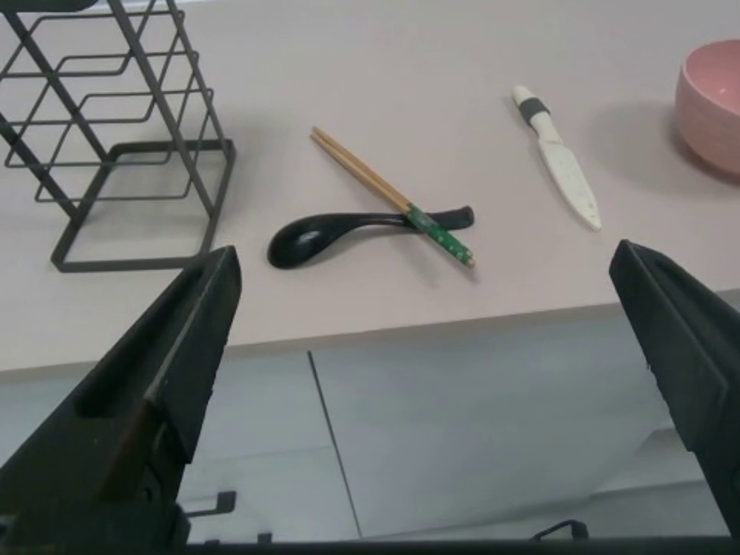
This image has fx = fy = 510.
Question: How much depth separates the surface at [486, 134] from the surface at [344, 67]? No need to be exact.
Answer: In this image, the surface at [344, 67] is behind the surface at [486, 134] by roughly 4 inches.

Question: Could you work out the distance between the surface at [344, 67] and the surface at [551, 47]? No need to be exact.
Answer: Between the surface at [344, 67] and the surface at [551, 47], the distance is 10 inches.

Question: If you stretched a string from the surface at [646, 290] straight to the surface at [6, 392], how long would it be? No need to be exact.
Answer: Between the surface at [646, 290] and the surface at [6, 392], the distance is 17 inches.

